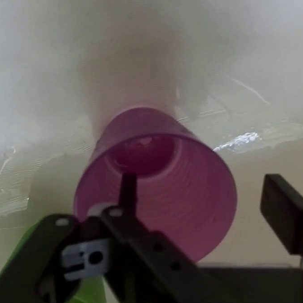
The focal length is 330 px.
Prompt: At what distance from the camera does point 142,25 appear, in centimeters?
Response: 19.9 centimeters

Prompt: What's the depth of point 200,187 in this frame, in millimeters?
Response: 190 millimeters

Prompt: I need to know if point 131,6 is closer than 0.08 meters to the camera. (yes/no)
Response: No

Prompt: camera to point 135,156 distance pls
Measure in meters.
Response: 0.229 meters

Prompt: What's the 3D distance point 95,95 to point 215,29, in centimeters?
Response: 8.5 centimeters

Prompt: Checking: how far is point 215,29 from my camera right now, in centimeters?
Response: 20.6 centimeters

